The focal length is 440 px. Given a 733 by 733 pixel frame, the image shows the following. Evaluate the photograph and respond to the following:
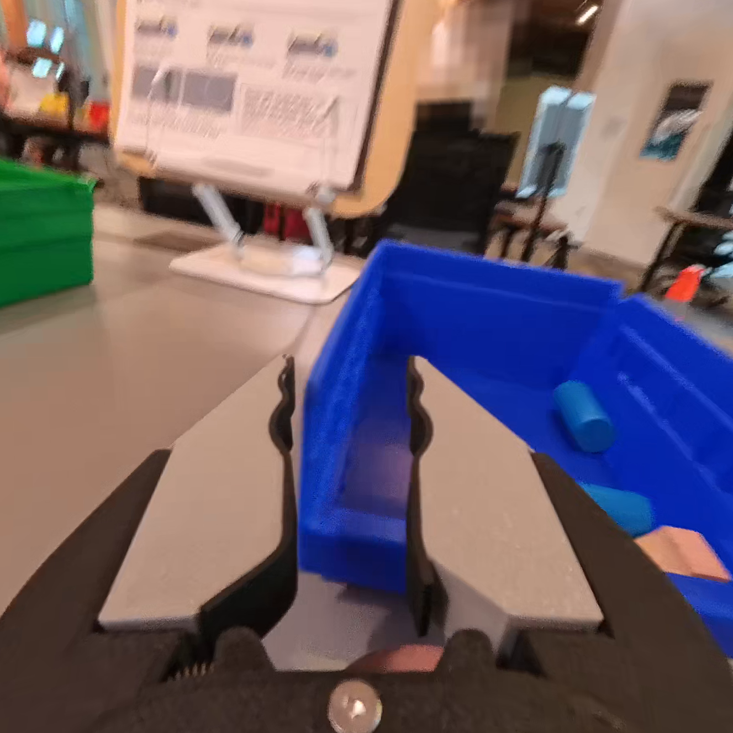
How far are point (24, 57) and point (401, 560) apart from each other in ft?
17.660

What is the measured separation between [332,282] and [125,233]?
35.7 centimetres

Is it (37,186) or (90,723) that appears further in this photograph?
(37,186)

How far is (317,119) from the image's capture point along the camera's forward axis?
467 mm

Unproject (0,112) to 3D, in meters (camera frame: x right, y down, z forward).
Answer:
(-1.932, -1.326, 2.416)

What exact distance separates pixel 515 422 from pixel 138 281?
0.442 meters

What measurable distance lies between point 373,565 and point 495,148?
1.930m

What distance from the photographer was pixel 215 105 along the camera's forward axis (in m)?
0.488

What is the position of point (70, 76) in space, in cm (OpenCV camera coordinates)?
(-130.4, -126.5, 203.8)

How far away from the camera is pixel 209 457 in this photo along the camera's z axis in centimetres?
8.9

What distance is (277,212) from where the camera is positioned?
11.346 ft

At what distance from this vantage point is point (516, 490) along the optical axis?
0.083 meters

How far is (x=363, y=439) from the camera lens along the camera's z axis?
11.88 inches

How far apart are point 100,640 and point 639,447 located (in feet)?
1.050

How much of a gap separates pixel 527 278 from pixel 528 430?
0.436 feet

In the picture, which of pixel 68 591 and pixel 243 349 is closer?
pixel 68 591

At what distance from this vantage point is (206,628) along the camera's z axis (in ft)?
0.195

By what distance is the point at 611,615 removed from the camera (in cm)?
6.2

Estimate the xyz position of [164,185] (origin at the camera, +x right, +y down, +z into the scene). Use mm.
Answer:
(-996, -883, 2256)

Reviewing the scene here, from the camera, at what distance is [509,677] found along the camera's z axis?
50mm
